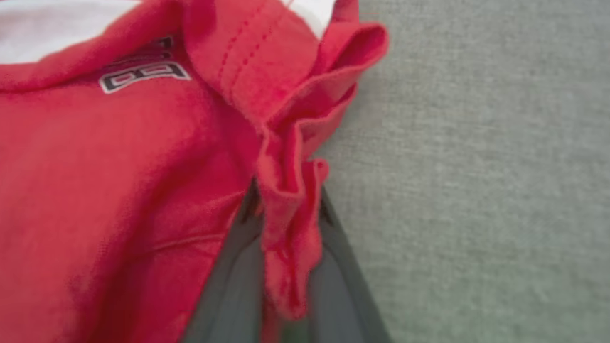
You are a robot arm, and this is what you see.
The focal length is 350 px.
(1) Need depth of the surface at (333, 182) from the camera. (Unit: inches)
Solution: 3.8 in
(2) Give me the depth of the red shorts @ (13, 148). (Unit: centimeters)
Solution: 9.2 cm
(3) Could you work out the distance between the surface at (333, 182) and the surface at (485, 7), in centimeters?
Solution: 8.9 cm
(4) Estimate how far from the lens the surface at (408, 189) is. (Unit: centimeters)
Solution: 9.4 cm
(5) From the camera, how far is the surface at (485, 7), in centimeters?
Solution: 12.4 cm
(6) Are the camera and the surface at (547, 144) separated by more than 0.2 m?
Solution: no
